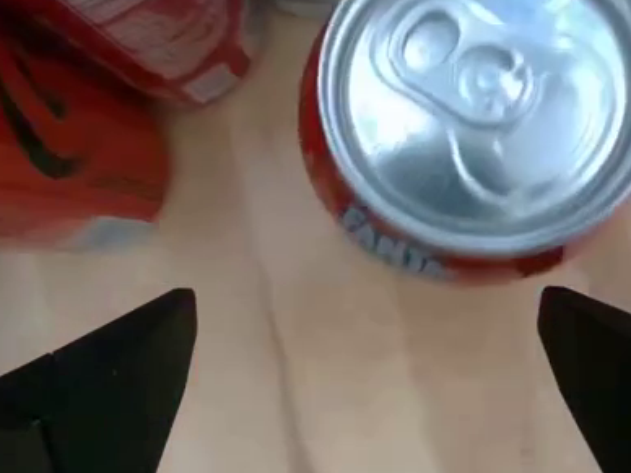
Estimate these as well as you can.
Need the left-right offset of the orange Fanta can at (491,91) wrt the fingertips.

Close to 1.7 centimeters to the right.

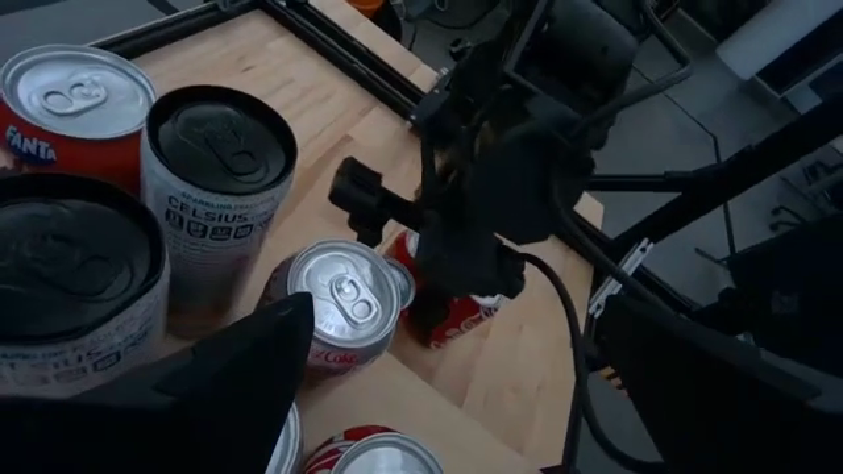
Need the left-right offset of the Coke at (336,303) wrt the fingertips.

Close to 4.9 centimeters to the left.

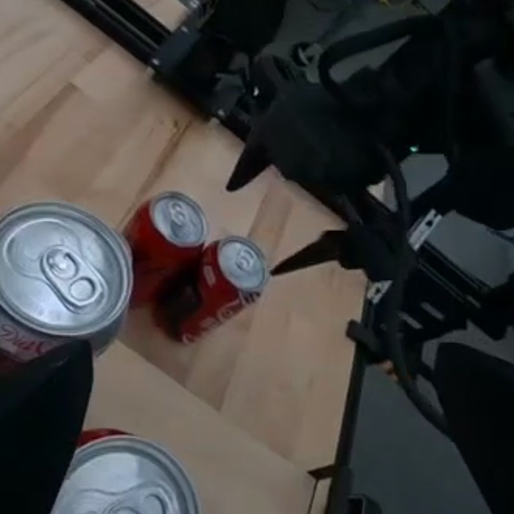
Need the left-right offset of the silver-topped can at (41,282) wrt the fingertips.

Close to 7.3 centimeters to the left.

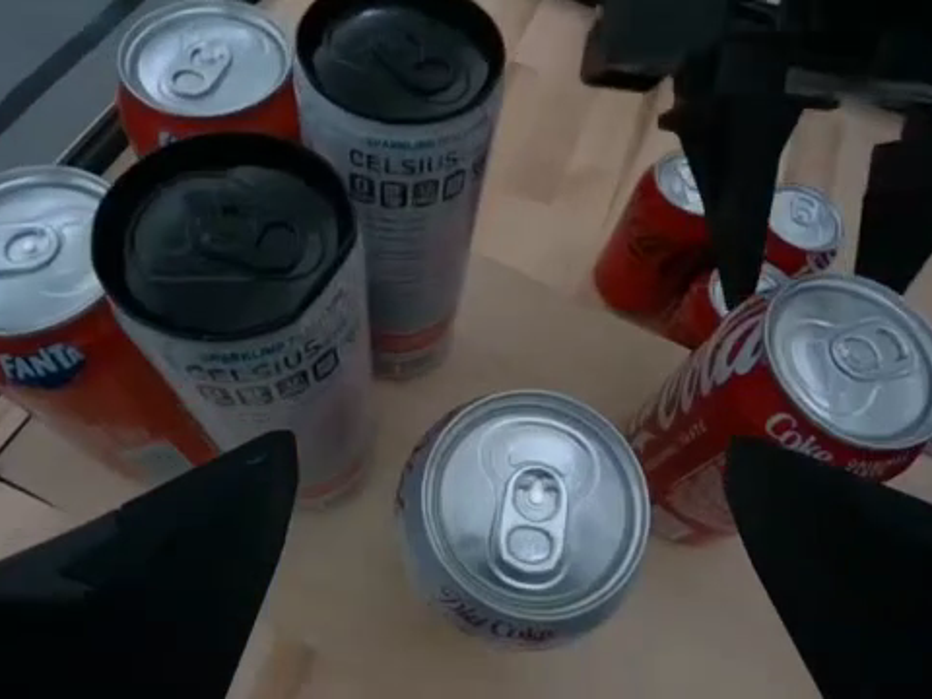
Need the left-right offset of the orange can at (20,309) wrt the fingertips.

Close to 12.1 centimeters to the left.

